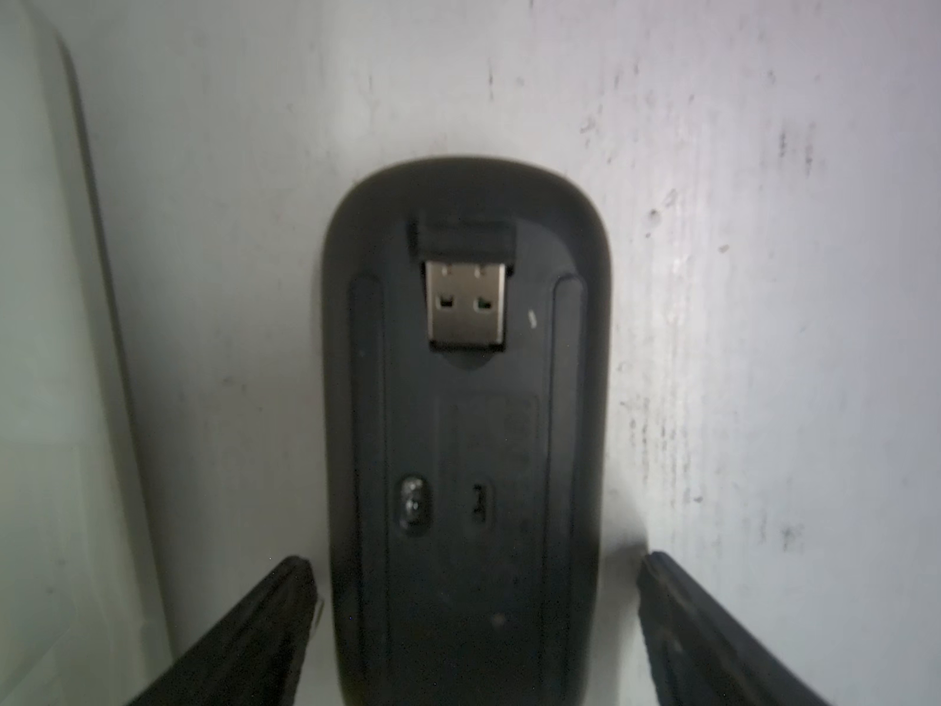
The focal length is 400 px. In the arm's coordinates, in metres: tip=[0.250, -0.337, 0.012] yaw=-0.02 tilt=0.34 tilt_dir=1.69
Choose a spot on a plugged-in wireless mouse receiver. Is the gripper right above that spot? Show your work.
Plugged-in wireless mouse receiver: pixel (467, 283)
Spot straight below the gripper: (479, 572)
Offset right in the picture ≈ 0.000 m
Offset up in the picture ≈ 0.064 m
Picture right, in the arm's axes = (cos(yaw), sin(yaw)) = (cos(-0.02), sin(-0.02)) = (1.000, -0.020)
Picture up, in the arm's axes = (-sin(yaw), cos(yaw)) = (0.020, 1.000)
Move = offset right × picture right + offset up × picture up = 0.000 × (1.000, -0.020) + 0.064 × (0.020, 1.000) = (0.001, 0.064) m
New position = tip + move = (0.250, -0.337) + (0.001, 0.064) = (0.251, -0.273) m
Length of the move = √(0.001² + 0.064²) = 0.064 m
Lined up (within 0.02 m)? 0.064 ≥ 0.02, so no
